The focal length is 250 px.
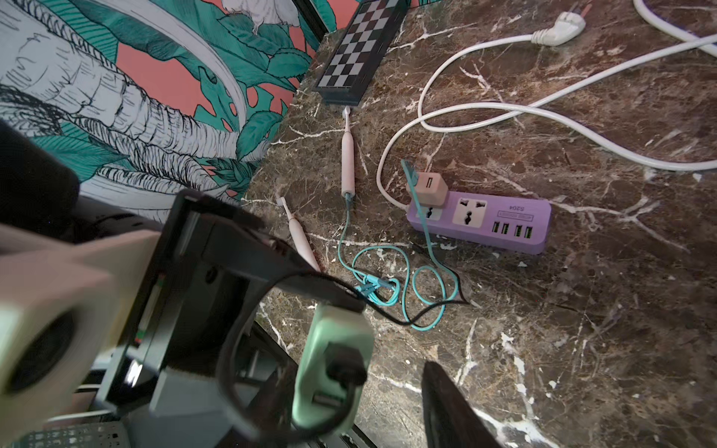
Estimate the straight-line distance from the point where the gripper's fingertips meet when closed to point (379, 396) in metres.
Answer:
0.27

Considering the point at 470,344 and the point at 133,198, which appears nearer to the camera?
the point at 470,344

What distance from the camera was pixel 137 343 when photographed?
0.377 feet

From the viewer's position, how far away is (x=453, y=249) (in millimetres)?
334

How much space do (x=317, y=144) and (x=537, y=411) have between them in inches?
21.41

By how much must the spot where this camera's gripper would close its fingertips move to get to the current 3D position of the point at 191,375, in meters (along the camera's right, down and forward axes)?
(-0.072, 0.008, 0.014)

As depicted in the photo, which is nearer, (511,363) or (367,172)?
(511,363)

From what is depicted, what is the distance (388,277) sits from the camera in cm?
36.9

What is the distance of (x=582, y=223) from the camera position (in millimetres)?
271

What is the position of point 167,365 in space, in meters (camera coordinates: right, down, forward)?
(-0.083, 0.056, 0.111)

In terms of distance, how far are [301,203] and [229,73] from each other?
37.4 cm

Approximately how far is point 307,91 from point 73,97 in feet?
1.49

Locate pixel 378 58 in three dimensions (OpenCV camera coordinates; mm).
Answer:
(52, -348, 542)

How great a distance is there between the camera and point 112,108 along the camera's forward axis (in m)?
0.48

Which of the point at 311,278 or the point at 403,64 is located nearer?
the point at 311,278

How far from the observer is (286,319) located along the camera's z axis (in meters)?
0.44

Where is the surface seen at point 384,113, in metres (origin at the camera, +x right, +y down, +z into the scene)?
(0.057, -0.212, 0.490)

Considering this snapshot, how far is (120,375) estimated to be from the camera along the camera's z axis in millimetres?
115

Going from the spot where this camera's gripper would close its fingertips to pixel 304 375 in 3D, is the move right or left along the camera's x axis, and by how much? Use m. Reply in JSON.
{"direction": "left", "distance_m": 0.021}

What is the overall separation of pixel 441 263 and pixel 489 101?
0.24 metres

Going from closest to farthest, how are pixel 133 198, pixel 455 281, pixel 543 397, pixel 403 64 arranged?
1. pixel 543 397
2. pixel 455 281
3. pixel 403 64
4. pixel 133 198

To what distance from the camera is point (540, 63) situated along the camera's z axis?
35.8 cm

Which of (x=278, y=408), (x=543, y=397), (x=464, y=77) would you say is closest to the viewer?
(x=278, y=408)

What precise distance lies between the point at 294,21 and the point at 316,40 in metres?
0.09

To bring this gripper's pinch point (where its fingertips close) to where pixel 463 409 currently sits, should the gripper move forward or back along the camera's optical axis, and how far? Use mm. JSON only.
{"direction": "back", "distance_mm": 25}

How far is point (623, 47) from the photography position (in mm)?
309

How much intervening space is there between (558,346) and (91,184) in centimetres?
78.4
